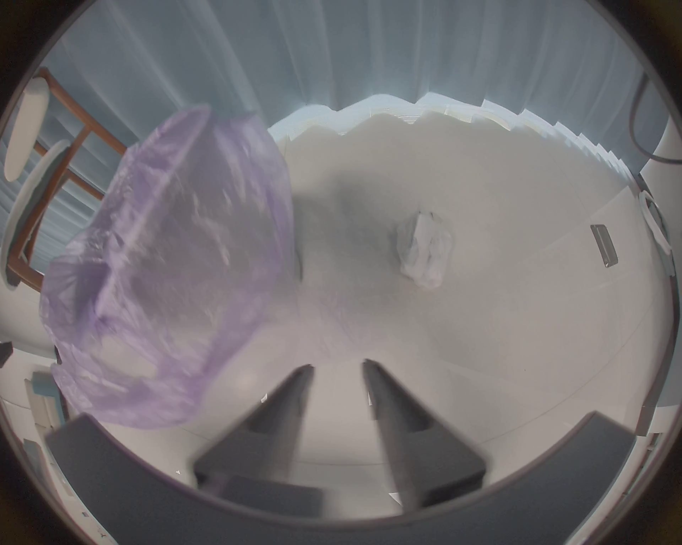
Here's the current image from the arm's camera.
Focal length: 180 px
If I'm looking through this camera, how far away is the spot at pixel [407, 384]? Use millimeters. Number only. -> 209
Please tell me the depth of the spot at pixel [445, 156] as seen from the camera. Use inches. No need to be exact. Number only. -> 12
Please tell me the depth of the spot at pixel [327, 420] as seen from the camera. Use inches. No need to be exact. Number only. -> 8
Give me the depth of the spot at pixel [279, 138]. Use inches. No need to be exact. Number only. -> 16
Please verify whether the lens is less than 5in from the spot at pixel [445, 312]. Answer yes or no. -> no
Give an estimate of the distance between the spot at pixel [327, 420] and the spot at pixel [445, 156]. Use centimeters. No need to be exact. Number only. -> 50
